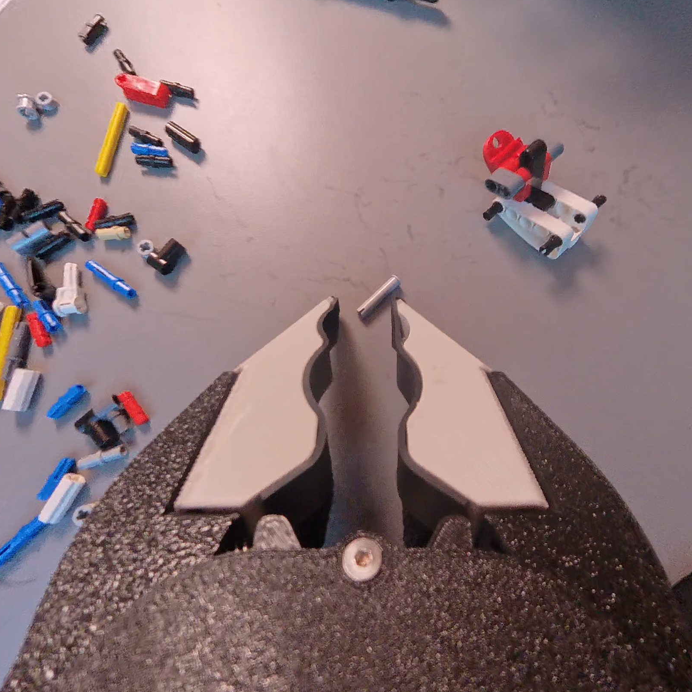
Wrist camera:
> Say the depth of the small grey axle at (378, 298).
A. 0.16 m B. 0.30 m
A. 0.16 m
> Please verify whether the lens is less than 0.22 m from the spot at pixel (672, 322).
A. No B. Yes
B. Yes
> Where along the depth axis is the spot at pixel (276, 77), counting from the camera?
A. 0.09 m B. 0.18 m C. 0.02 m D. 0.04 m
B. 0.18 m
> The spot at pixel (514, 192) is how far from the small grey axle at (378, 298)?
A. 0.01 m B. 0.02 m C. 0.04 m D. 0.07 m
D. 0.07 m
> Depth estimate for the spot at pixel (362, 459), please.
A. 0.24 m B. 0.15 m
B. 0.15 m
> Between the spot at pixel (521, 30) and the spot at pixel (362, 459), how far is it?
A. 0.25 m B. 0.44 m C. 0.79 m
A. 0.25 m
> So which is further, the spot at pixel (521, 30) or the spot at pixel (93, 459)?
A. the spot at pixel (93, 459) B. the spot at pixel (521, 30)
B. the spot at pixel (521, 30)
